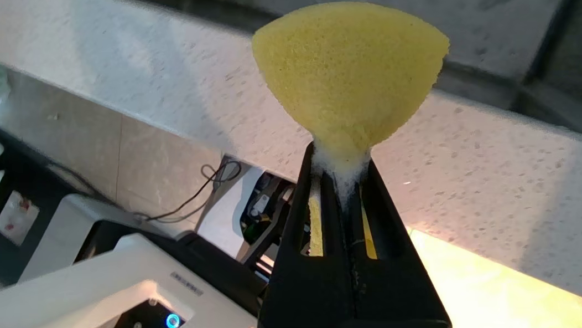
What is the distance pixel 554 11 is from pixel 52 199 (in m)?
0.624

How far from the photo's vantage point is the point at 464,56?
1.378 ft

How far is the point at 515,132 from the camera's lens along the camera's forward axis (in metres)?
0.230

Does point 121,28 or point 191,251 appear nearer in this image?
point 121,28

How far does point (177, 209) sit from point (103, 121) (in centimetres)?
56.4

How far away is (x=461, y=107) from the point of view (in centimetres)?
23.9

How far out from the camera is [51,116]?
1.728 meters

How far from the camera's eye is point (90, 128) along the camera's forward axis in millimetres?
1651

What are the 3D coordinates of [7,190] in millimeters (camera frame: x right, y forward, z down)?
(-364, 463, 34)

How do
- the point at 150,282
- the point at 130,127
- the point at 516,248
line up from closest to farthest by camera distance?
the point at 516,248, the point at 150,282, the point at 130,127

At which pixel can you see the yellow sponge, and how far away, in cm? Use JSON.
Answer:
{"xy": [351, 68], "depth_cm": 9.4}

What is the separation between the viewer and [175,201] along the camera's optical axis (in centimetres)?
155.2

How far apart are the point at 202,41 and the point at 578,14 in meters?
0.358

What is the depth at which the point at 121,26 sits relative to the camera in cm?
31.9

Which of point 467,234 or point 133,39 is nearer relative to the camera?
point 467,234

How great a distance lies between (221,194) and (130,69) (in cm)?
84.0

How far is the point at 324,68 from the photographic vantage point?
0.095 m

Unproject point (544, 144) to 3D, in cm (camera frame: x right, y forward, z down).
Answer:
(16.6, 22.5, -1.3)
